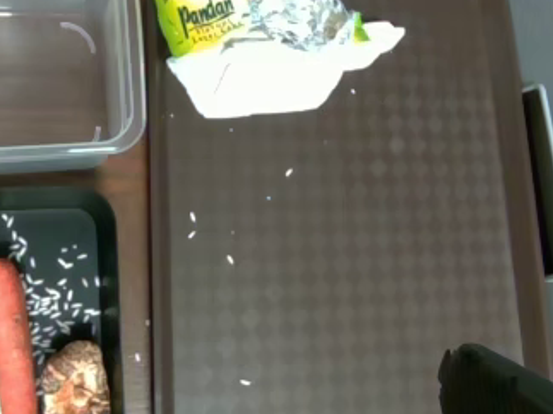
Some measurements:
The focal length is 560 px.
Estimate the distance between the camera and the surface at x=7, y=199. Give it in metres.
I'd say 0.337 m.
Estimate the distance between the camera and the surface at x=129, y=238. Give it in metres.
I'd say 0.367 m.
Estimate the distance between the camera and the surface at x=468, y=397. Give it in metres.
I'd say 0.097 m.
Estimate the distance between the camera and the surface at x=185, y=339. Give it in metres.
I'd say 0.372 m.
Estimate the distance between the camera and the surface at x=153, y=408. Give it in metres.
I'd say 0.360 m.
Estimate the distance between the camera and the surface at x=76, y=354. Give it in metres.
I'd say 0.326 m.
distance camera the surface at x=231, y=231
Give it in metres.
About 0.392 m.
